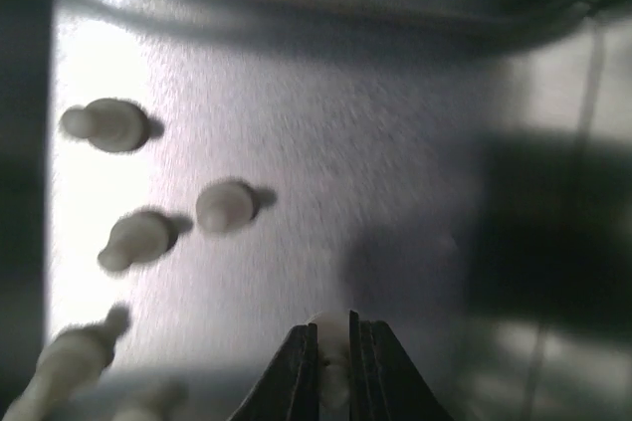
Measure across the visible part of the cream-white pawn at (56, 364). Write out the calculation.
Actual span: about 1.5 cm
Endpoints: (43, 350), (79, 389)
Span in pixels = sqrt((79 - 43)^2 + (389 - 350)^2) = 53 px
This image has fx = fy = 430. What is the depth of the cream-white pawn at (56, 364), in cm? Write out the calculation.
Distance = focal length * actual span / span in pixels = 430 * 1.5 / 53 = 12.2 cm
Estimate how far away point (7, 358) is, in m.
0.128
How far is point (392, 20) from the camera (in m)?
0.124
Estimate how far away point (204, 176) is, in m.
0.126
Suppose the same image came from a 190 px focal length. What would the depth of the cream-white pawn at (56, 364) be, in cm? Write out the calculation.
Distance = focal length * actual span / span in pixels = 190 * 1.5 / 53 = 5.4 cm
